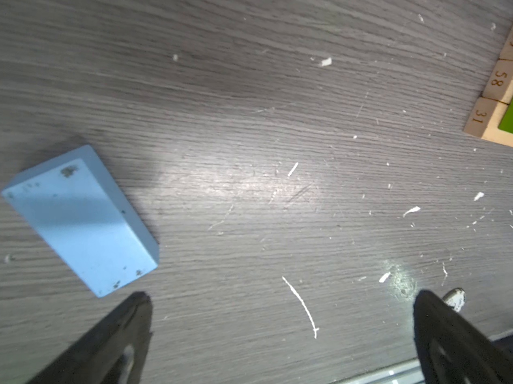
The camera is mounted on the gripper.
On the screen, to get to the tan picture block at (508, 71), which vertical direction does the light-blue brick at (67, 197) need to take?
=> up
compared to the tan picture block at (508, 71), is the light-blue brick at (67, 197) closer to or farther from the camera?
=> closer
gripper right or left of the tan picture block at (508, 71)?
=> left
